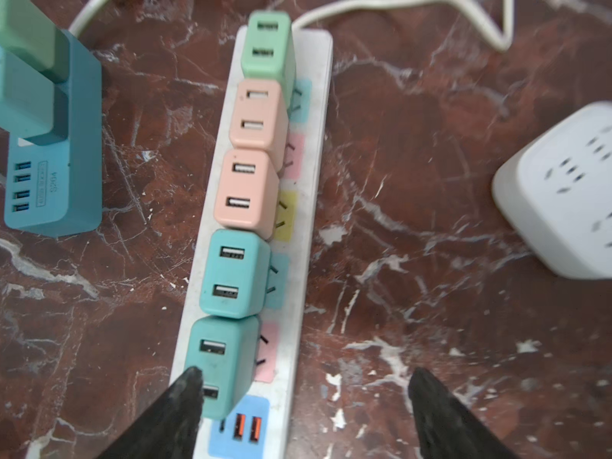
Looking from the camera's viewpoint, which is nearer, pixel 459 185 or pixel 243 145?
pixel 243 145

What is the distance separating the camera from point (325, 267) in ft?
0.67

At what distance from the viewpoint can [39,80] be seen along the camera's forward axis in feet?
0.60

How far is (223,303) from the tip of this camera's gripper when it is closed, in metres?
0.05

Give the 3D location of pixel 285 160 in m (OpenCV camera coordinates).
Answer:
(-0.015, -0.047, 0.186)

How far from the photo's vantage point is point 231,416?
158 mm

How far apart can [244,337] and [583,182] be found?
238mm

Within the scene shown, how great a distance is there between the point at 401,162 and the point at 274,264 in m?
0.13

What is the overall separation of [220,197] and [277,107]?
0.06 meters

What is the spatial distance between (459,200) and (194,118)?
0.775 ft

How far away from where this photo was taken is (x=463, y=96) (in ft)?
0.74

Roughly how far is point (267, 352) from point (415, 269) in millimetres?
123

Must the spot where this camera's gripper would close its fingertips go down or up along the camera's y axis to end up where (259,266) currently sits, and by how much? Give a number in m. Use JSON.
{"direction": "up", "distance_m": 0.033}

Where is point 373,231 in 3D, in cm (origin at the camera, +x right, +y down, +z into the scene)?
(5.3, 0.2, 20.7)

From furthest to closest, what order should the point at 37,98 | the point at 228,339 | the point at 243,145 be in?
the point at 37,98, the point at 243,145, the point at 228,339

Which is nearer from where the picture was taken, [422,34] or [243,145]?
[243,145]

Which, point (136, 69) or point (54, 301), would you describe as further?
point (136, 69)

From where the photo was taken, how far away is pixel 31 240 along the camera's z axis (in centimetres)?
21.7

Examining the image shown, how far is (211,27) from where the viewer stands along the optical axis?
25.0 centimetres

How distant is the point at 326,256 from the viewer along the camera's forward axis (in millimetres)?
204

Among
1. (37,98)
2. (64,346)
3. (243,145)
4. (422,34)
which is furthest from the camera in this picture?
(422,34)

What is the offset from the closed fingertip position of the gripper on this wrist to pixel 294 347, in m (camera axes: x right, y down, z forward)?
(-0.005, 0.019, 0.070)

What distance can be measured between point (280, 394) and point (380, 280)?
0.10 metres

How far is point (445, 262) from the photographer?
0.20 metres

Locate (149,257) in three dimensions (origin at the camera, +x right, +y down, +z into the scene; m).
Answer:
(-0.128, 0.022, 0.210)

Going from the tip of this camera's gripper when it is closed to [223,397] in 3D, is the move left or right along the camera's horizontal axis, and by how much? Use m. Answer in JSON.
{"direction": "left", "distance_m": 0.036}

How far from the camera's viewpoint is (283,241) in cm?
17.7
